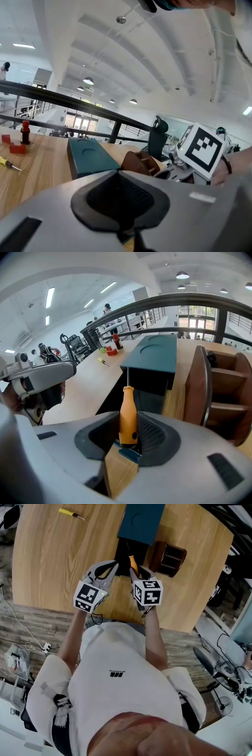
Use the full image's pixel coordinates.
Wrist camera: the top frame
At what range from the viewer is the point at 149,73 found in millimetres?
3844

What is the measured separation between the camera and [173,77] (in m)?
3.37

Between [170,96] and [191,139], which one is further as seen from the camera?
[170,96]

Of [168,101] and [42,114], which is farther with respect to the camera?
[168,101]

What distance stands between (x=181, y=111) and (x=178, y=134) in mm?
1614

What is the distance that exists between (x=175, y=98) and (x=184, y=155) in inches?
230.16

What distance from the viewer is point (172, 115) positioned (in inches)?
191.51

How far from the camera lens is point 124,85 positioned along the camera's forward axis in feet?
18.58

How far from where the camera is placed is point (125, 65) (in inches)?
143.73

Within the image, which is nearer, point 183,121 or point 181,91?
point 181,91

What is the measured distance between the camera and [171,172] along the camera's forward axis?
0.500 ft

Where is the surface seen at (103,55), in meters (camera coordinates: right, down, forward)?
(-0.938, -3.324, 3.071)

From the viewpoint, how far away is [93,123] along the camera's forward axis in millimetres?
6006

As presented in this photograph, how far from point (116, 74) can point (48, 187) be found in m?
5.46

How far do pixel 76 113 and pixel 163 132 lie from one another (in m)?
6.22

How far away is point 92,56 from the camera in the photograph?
3.13m

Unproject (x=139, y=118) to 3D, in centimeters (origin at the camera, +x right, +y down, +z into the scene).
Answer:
(102.0, -58.0, 603.7)
